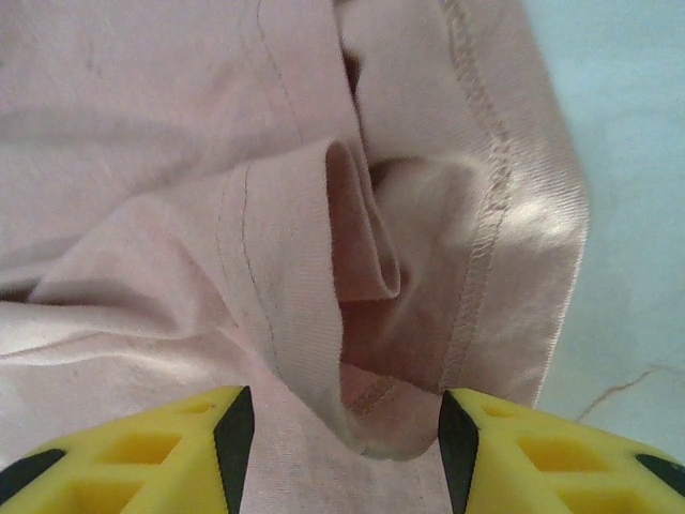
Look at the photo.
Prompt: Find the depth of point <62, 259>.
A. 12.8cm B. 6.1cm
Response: A.

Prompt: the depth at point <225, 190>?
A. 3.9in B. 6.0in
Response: A.

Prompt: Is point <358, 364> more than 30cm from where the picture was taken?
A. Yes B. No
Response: B.

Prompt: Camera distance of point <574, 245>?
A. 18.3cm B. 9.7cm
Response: B.

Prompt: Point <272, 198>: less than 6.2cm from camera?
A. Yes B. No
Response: B.

